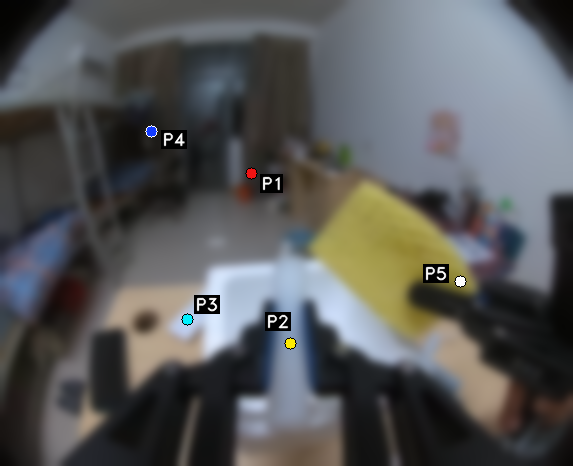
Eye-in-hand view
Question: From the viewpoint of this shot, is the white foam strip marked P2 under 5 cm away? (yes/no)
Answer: no

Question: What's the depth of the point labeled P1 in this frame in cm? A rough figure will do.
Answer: ~326 cm

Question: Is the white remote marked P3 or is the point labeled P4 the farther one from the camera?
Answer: the point labeled P4

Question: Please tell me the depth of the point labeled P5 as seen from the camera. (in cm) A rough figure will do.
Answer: ~11 cm

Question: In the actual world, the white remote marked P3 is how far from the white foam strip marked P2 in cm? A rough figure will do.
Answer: ~30 cm

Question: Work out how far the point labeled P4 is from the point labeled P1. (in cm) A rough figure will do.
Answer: ~170 cm

